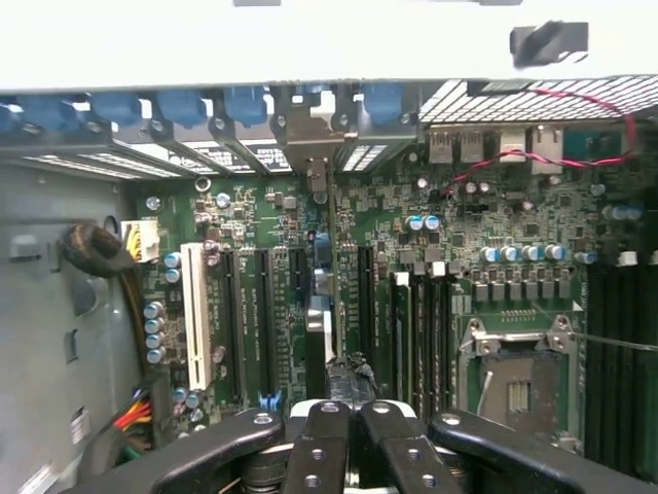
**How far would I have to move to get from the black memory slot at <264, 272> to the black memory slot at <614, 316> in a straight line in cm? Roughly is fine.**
22 centimeters.

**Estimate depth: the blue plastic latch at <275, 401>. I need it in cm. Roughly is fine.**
24 centimeters.

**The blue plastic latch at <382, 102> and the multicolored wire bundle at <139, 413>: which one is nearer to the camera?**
The blue plastic latch.

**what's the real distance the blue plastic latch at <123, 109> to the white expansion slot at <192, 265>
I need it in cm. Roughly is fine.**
12 centimeters.

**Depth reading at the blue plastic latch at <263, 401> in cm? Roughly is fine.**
24 centimeters.

